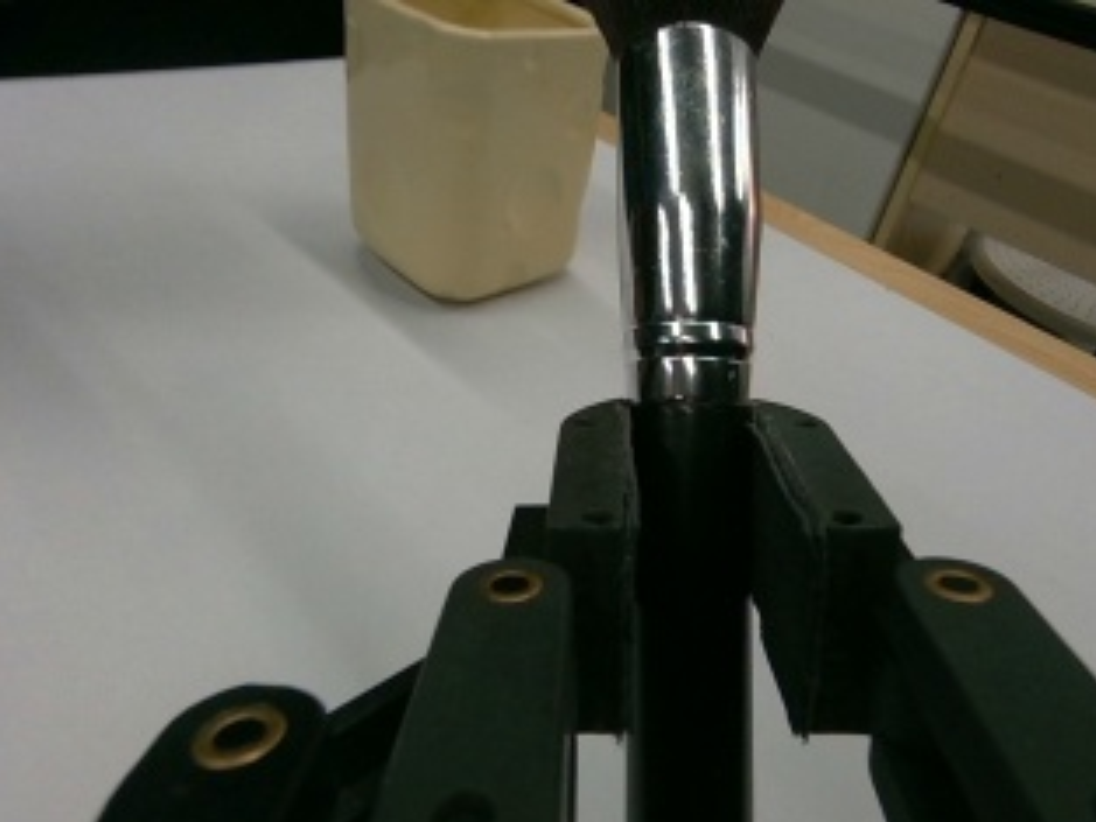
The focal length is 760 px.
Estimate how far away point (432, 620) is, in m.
0.201
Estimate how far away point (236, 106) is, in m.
0.441
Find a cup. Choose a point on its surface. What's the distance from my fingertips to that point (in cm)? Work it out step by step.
Where the fingertips would meet: at (682, 463), depth ≈ 11.2 cm
Cup: at (470, 71), depth ≈ 25.8 cm
Ahead = object depth - fingertip depth = 25.8 - 11.2 = 14.6 cm
Right of the fingertips ≈ -6.0 cm
Down from the fingertips ≈ -12.5 cm
Total distance = sqrt(ahead^2 + right^2 + down^2) = sqrt(14.6^2 + (-6.0)^2 + (-12.5)^2) = 20.1 cm
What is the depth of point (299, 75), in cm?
50.2
